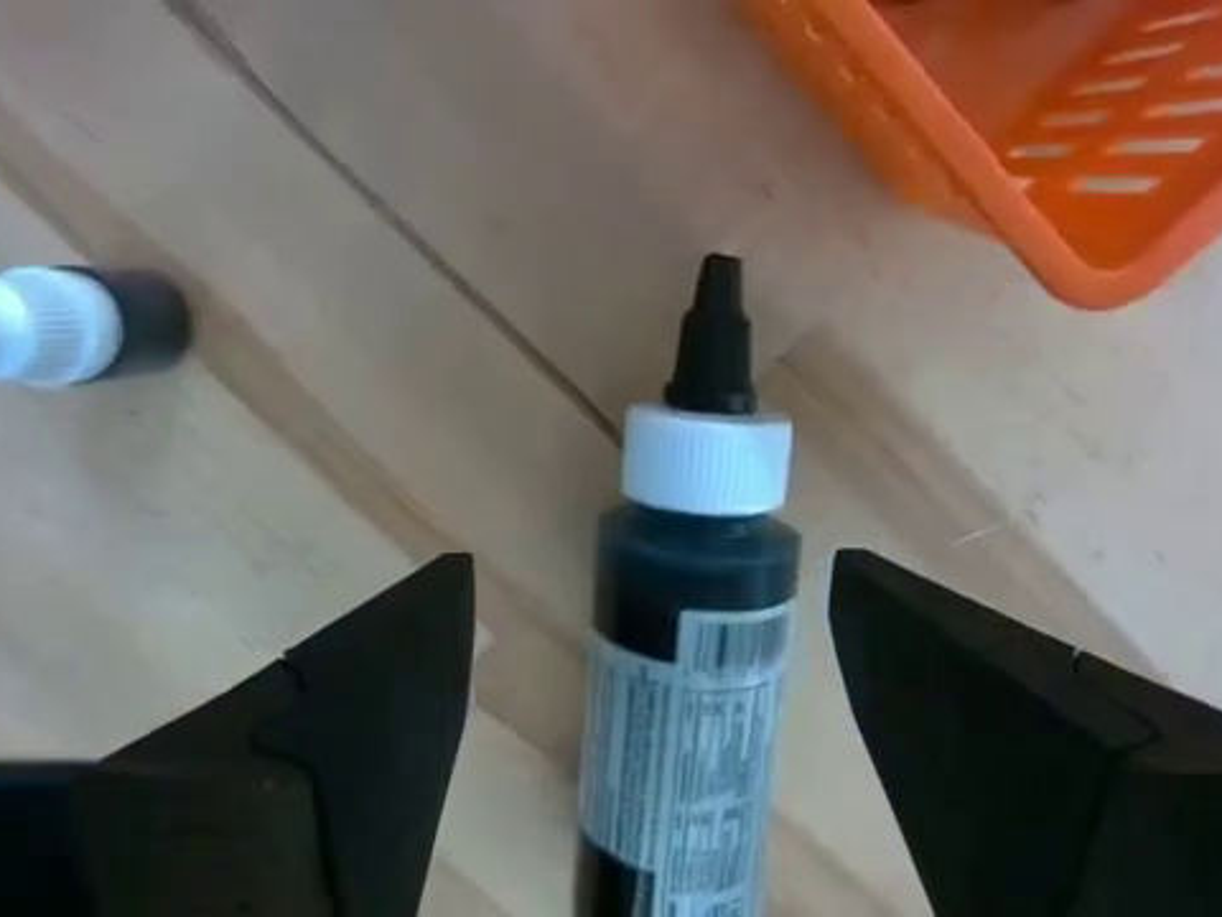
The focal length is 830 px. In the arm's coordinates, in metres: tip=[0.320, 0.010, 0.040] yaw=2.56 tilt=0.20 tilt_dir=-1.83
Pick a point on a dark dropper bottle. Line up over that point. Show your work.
Dark dropper bottle: at (696, 548)
Where the gripper would land: (668, 558)
Gap right in the picture ≈ 0.004 m
Gap up in the picture ≈ 0.001 m
Picture right, in the arm's axes = (cos(yaw), sin(yaw)) = (cos(2.56), sin(2.56)) = (-0.836, 0.549)
Picture up, in the arm's axes = (-sin(yaw), cos(yaw)) = (-0.549, -0.836)
Move = gap right · picture right + gap up · picture up = 0.004 · (-0.836, 0.549) + 0.001 · (-0.549, -0.836) = (-0.004, 0.001) m
New position = tip + move = (0.320, 0.010) + (-0.004, 0.001) = (0.316, 0.011) m
Length of the move = √((-0.004)² + 0.001²) = 0.004 m
Lined up already (within 0.02 m)? 0.004 < 0.02, so yes
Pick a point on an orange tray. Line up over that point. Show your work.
Orange tray: at (1088, 126)
Where the gripper would land: (668, 558)
Gap right in the picture ≈ 0.063 m
Gap up in the picture ≈ 0.065 m
Picture right, in the arm's axes = (cos(yaw), sin(yaw)) = (cos(2.56), sin(2.56)) = (-0.836, 0.549)
Picture up, in the arm's axes = (-sin(yaw), cos(yaw)) = (-0.549, -0.836)
Move = gap right · picture right + gap up · picture up = 0.063 · (-0.836, 0.549) + 0.065 · (-0.549, -0.836) = (-0.088, -0.020) m
New position = tip + move = (0.320, 0.010) + (-0.088, -0.020) = (0.232, -0.010) m
Length of the move = √((-0.088)² + (-0.020)²) = 0.090 m
Lined up already (within 0.02 m)? 0.090 ≥ 0.02, so no
